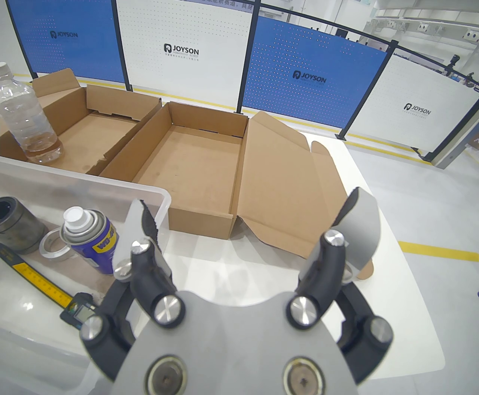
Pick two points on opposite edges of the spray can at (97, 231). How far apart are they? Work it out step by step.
Real size ≈ 4.4 cm
Edges: (79, 253), (108, 219)
Apparent size = √((108 − 79)² + (253 − 219)²) = 45 px
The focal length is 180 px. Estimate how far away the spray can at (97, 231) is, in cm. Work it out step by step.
Depth = focal length × real size / apparent size = 180 × 4.4 / 45 = 17.6 cm
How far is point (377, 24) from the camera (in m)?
2.175
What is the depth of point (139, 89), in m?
2.310
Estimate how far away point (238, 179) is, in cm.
34.1
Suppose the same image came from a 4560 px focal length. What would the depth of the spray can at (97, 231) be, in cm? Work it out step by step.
Depth = focal length × real size / apparent size = 4560 × 4.4 / 45 = 445.9 cm
